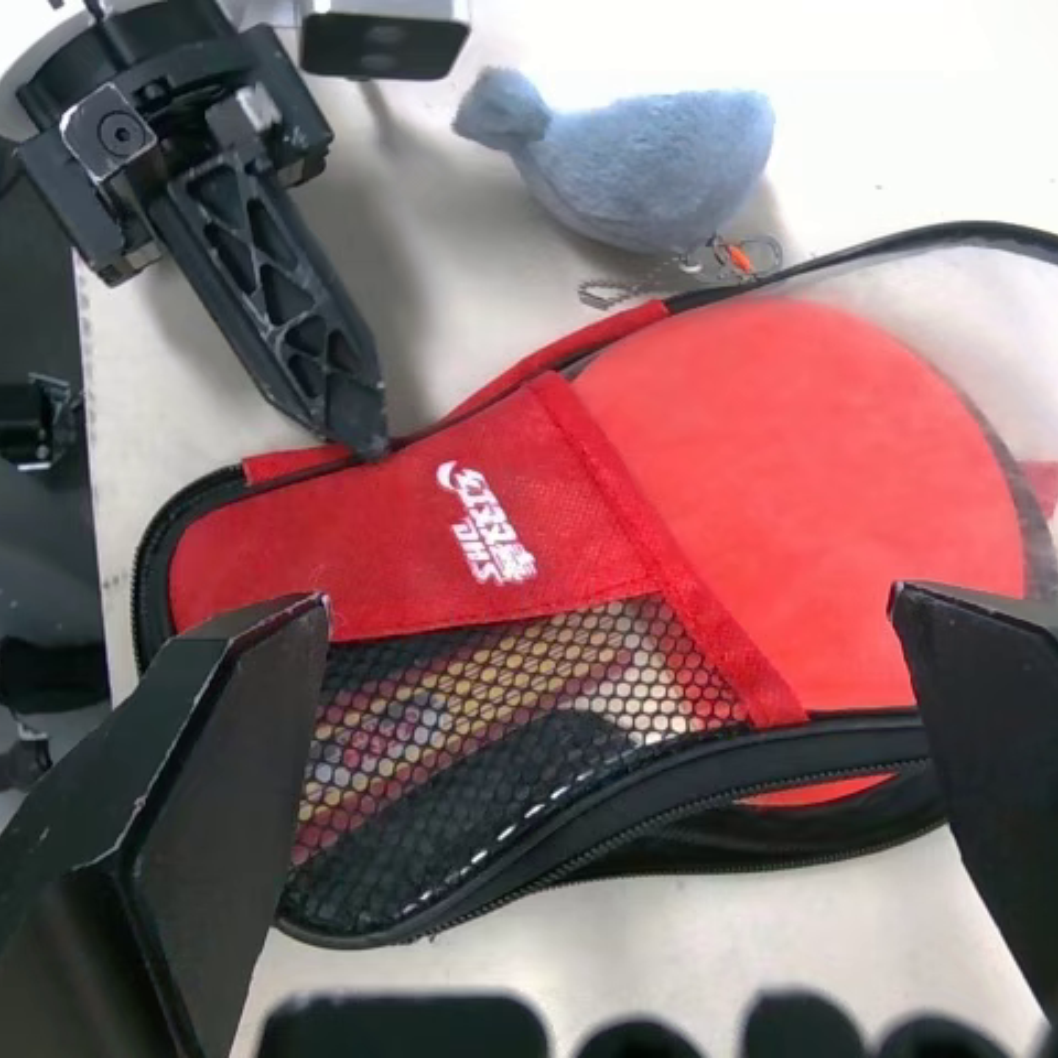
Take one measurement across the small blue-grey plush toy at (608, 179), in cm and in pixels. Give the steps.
Real size ~ 4.1 cm
Opposite edges: (602, 242), (616, 100)
Apparent size = sqrt((616 - 602)**2 + (242 - 100)**2) = 143 px
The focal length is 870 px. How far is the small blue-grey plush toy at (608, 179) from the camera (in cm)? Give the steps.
Distance = focal length * real size / apparent size = 870 * 4.1 / 143 = 24.9 cm
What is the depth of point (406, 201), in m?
0.28
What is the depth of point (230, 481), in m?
0.22
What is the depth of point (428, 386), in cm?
25.7
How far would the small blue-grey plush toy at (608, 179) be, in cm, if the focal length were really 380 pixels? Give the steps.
Distance = focal length * real size / apparent size = 380 * 4.1 / 143 = 10.9 cm
